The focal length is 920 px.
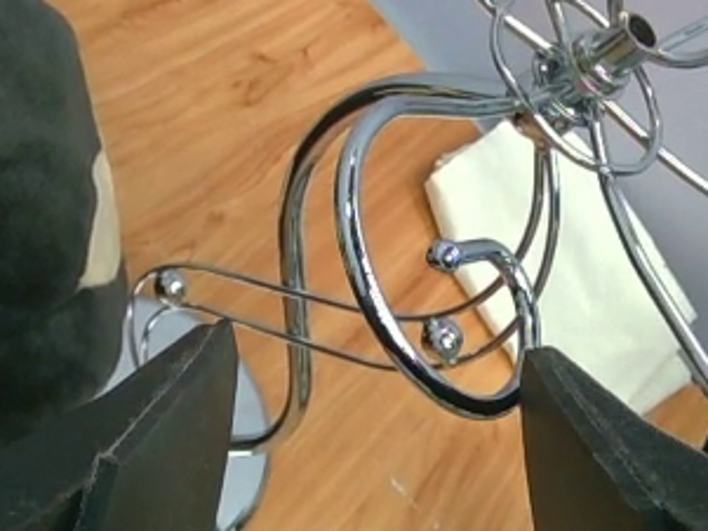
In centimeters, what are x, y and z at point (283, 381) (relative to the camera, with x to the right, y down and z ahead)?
(-4.0, 6.7, 53.3)

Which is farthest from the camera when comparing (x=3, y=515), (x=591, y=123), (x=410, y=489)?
(x=410, y=489)

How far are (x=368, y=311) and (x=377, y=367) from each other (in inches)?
16.55

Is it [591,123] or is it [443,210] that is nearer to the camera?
[591,123]

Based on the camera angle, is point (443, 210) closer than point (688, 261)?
Yes

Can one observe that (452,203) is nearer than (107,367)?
No

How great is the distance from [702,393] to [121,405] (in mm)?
719

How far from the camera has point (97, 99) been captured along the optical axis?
21.56 inches

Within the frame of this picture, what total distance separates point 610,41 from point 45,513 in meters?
0.185

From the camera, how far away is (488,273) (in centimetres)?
64.6

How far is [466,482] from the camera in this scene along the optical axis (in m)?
0.574

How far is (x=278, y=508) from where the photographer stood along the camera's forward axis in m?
0.496

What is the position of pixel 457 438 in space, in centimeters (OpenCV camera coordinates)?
(6.6, 11.0, 58.7)

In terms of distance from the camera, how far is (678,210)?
2.469 feet

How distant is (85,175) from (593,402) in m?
0.254

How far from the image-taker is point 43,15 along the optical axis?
0.308 m

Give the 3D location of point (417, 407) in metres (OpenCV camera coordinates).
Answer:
(0.040, 0.089, 0.579)

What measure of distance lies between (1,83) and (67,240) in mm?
56

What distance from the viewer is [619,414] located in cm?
10.7

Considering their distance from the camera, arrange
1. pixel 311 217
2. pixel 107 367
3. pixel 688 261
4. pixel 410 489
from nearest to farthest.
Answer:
pixel 107 367
pixel 410 489
pixel 311 217
pixel 688 261

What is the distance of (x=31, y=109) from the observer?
11.62 inches

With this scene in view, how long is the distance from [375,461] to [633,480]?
46.6cm

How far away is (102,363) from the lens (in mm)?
333
